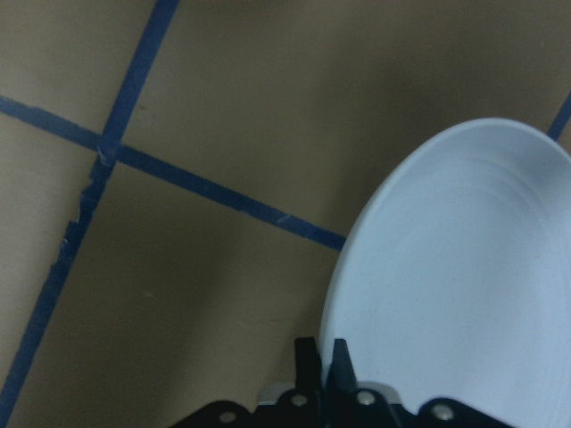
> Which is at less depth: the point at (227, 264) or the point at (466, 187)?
The point at (466, 187), by the look of it.
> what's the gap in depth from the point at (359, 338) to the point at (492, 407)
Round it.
The point at (492, 407) is farther by 3 cm.
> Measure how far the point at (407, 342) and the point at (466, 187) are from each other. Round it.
~8 cm
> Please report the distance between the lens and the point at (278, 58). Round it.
Somewhere near 22 cm.
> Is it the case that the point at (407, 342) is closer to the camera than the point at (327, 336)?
nope
